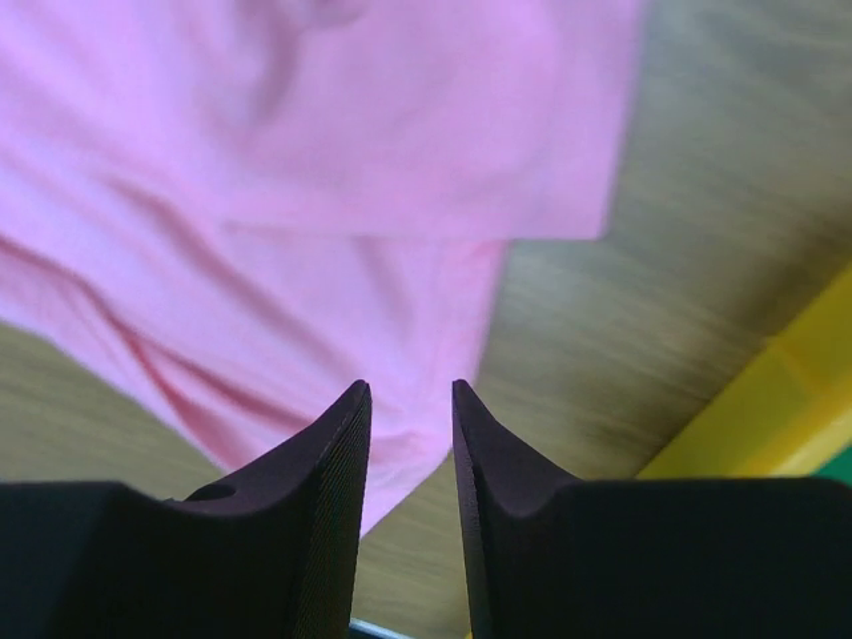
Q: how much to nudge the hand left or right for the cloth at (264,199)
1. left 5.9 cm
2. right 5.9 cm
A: 1. left 5.9 cm
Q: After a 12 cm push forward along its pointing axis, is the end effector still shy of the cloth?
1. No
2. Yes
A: 1. No
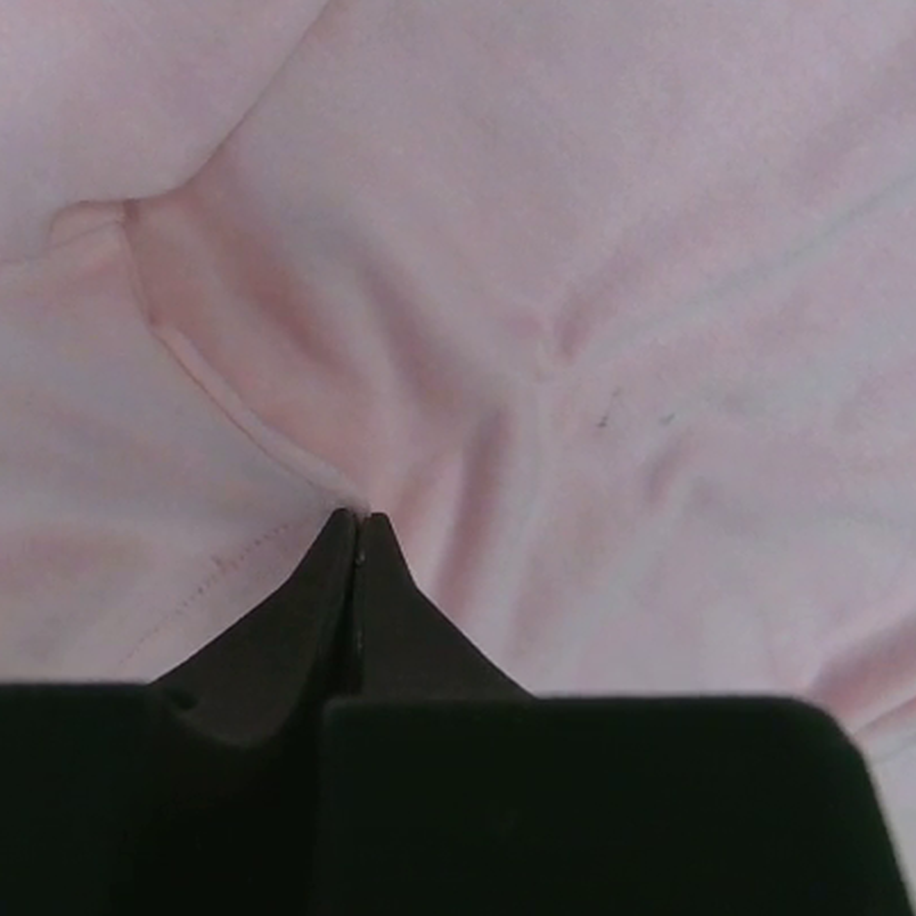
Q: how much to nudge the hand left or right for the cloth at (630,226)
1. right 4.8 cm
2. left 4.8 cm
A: 1. right 4.8 cm
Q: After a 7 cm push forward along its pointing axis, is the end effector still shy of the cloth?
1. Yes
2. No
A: 2. No
